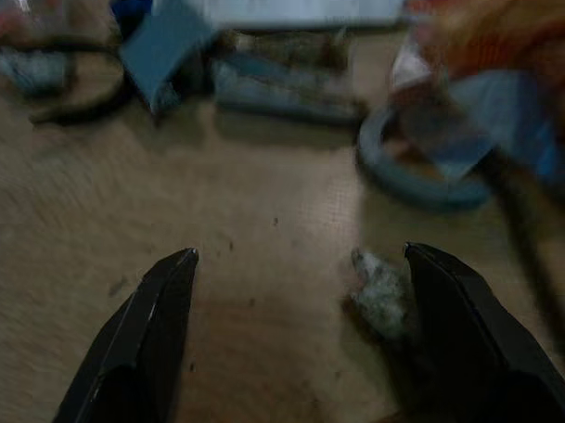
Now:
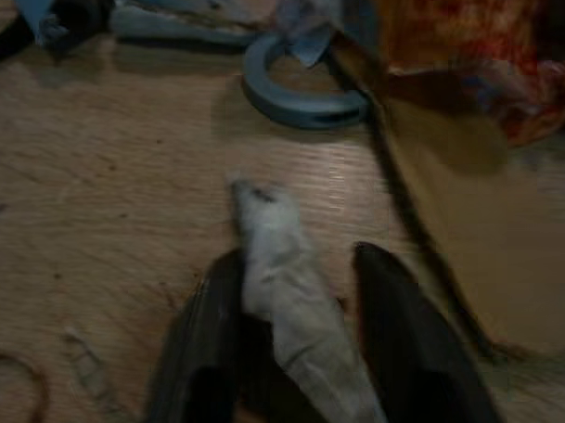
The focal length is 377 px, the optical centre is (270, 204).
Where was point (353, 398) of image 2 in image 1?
out of view
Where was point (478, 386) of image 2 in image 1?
on the gripper
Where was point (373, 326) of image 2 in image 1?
on the gripper
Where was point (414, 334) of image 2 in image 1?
on the gripper
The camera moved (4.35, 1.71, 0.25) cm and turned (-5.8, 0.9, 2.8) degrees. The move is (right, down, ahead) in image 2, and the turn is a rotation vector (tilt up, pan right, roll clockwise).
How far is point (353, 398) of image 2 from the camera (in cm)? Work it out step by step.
In image 1: out of view, so can't triangulate
Depth ≈ 7.3 cm
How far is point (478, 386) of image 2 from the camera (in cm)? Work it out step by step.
In image 1: it moves with the camera, so can't triangulate
Depth ≈ 6.7 cm
